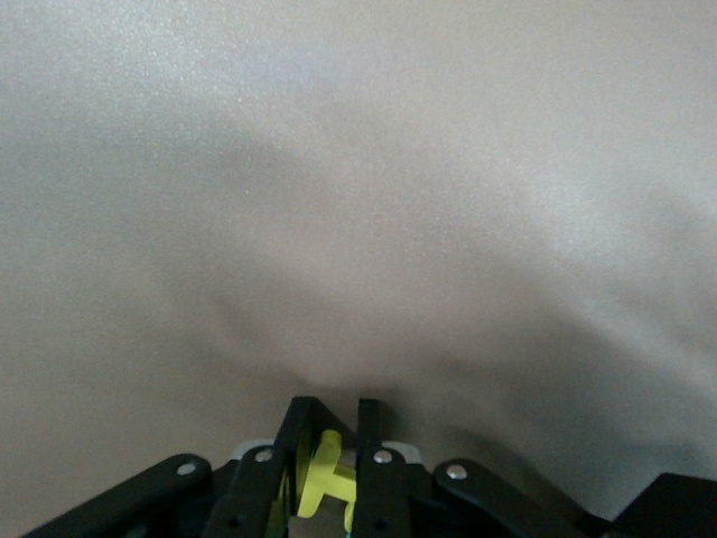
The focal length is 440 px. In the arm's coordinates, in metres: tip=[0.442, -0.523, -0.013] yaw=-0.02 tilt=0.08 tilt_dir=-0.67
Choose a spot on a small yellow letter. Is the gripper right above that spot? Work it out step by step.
Small yellow letter: pixel (322, 476)
Going straight down, the gripper lands at: (334, 438)
Gap right in the picture ≈ -0.004 m
Gap up in the picture ≈ -0.001 m
Picture right, in the arm's axes = (cos(yaw), sin(yaw)) = (cos(-0.02), sin(-0.02)) = (1.000, -0.020)
Picture up, in the arm's axes = (-sin(yaw), cos(yaw)) = (0.020, 1.000)
Move = gap right × picture right + gap up × picture up = -0.004 × (1.000, -0.020) + (-0.001) × (0.020, 1.000) = (-0.004, -0.001) m
New position = tip + move = (0.442, -0.523) + (-0.004, -0.001) = (0.438, -0.524) m
Distance to move = √((-0.004)² + (-0.001)²) = 0.004 m
Lined up (within 0.02 m)? 0.004 < 0.02, so yes
